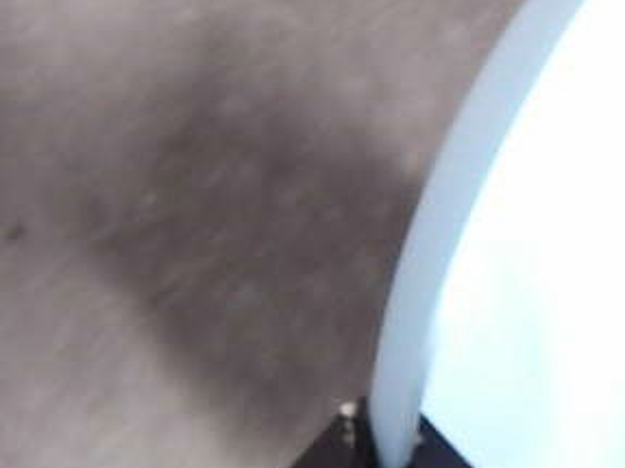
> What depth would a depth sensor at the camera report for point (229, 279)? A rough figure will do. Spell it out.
twenty-seven centimetres
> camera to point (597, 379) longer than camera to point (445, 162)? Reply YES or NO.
YES
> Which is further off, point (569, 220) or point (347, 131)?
point (347, 131)
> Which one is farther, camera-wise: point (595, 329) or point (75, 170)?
point (75, 170)
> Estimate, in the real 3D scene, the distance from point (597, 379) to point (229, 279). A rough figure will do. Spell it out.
thirteen centimetres
